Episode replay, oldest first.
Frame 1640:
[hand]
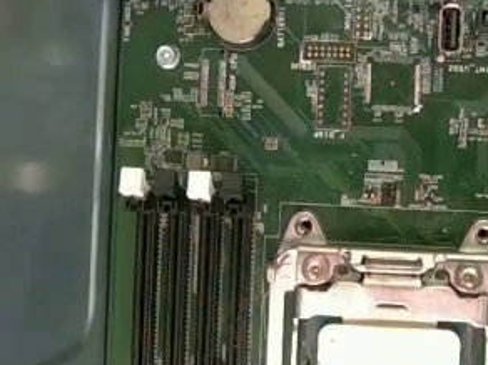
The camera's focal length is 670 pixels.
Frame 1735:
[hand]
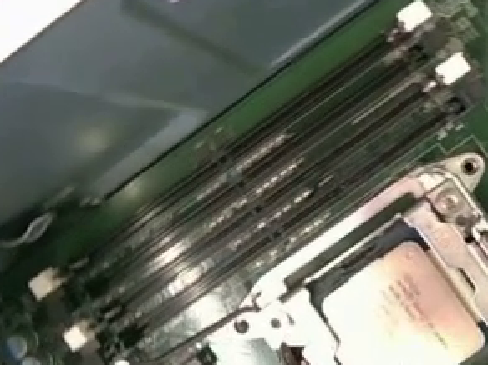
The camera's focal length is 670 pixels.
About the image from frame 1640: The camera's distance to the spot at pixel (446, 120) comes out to 20.0 centimetres.
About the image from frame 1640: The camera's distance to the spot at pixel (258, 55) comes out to 21.2 centimetres.
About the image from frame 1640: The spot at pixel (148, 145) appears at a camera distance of 22.1 centimetres.
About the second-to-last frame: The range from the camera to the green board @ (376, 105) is 20.4 centimetres.
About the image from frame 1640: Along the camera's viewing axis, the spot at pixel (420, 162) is 20.2 centimetres out.
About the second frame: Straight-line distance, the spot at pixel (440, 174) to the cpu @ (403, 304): 4.4 centimetres.
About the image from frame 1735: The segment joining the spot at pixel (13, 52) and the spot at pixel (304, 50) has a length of 14.9 centimetres.
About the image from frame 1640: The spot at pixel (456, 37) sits 18.7 centimetres from the camera.
